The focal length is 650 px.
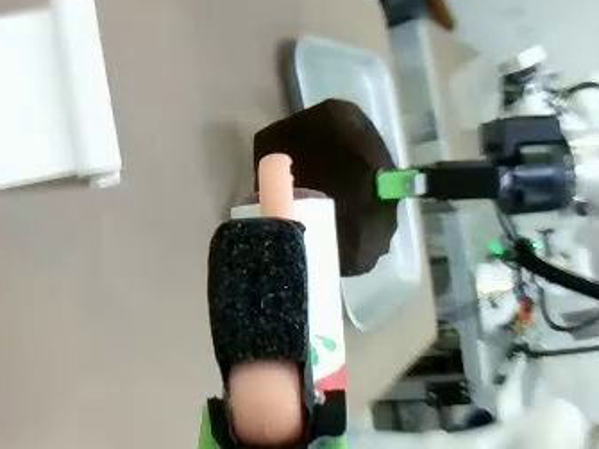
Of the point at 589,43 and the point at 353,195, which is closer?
the point at 353,195

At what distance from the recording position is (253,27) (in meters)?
0.681

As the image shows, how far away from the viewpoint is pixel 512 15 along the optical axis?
10.849ft

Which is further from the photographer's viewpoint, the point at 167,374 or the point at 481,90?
the point at 481,90

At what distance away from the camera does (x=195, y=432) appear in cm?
51.7

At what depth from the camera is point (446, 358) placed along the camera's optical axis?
2.224 meters

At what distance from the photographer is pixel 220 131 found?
602 mm

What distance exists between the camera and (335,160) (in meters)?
0.569

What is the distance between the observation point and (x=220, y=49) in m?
0.621

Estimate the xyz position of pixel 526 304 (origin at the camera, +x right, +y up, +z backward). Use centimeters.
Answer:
(81.3, -28.1, -220.6)

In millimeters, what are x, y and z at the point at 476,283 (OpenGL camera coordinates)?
(558, -182, -1984)

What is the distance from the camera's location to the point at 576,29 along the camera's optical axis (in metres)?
3.147

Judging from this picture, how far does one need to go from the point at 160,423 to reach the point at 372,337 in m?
0.430

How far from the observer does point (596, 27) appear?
309.9cm

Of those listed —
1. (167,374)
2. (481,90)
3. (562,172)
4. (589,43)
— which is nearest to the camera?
(167,374)

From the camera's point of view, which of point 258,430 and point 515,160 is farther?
point 515,160

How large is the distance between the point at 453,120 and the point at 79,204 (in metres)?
1.750

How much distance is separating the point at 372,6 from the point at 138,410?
0.810m

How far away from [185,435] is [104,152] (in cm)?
26.5

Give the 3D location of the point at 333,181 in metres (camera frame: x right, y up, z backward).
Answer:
(0.030, 0.038, -0.572)

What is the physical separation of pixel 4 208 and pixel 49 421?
0.467ft

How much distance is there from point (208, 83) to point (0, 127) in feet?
0.915

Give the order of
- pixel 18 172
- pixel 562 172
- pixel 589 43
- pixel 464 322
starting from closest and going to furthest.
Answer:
1. pixel 18 172
2. pixel 562 172
3. pixel 464 322
4. pixel 589 43
